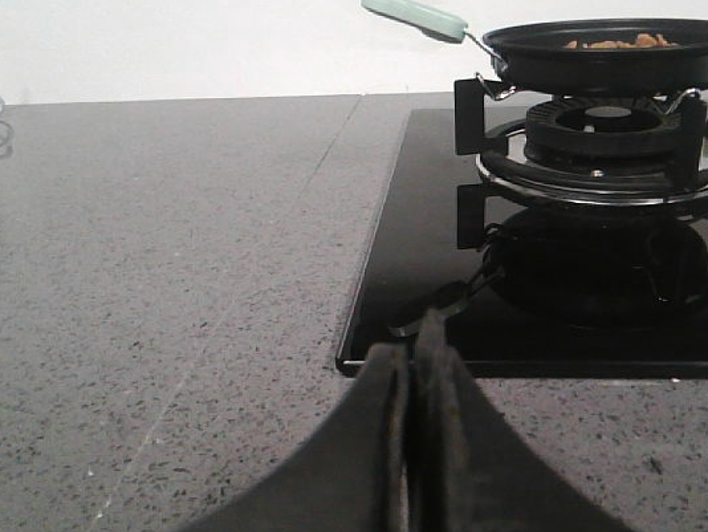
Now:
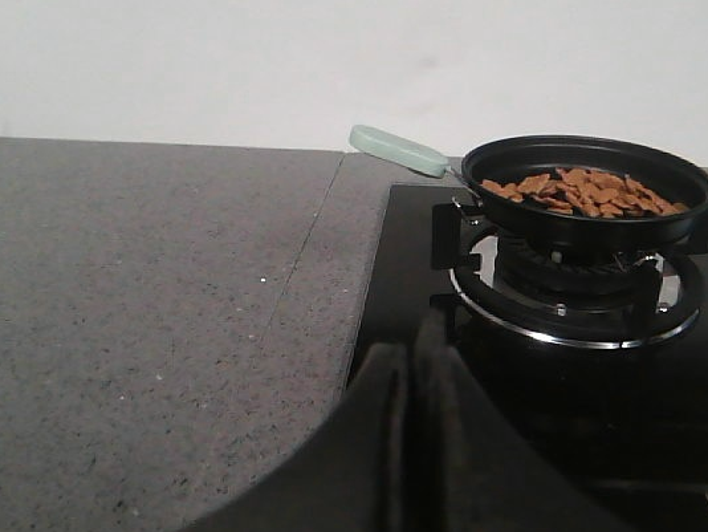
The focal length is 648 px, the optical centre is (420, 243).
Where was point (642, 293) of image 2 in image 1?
[685, 142]
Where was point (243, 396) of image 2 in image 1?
[264, 263]
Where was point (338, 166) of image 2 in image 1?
[355, 105]
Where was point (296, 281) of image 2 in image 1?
[316, 182]
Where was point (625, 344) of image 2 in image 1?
[670, 199]
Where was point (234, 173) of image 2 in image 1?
[250, 114]
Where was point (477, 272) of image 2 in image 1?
[506, 156]
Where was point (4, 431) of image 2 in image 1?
[15, 300]
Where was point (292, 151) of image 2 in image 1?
[309, 97]
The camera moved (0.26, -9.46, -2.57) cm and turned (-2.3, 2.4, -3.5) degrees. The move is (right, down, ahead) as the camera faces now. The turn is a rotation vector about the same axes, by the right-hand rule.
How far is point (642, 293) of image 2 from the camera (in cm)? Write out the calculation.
Match in image 1: (685, 142)
Lens distortion: small
With the camera's turn undone = (685, 142) rotated by (2.3, -2.4, 3.5) degrees = (662, 132)
Disparity in y = 132 - 293 = -161 px
Pixels from centre = 132 - 243 = -111 px
Depth = (focal length × move down - pixels from centre × move ahead) / disparity = (648 × (-9.46) - (-111) × (-2.57)) / (-161) = (-6130.08 - 285.27) / (-161) = -6415.35 / (-161) = 39.8 cm
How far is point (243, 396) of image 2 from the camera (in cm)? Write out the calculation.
Match in image 1: (264, 263)
Lens distortion: small
With the camera's turn undone = (264, 263) rotated by (2.3, -2.4, 3.5) degrees = (235, 227)
Disparity in y = 227 - 396 = -169 px
Pixels from centre = 227 - 243 = -16 px
Depth = (focal length × move down - pixels from centre × move ahead) / disparity = (648 × (-9.46) - (-16) × (-2.57)) / (-169) = (-6130.08 - 41.12) / (-169) = -6171.2 / (-169) = 36.5 cm
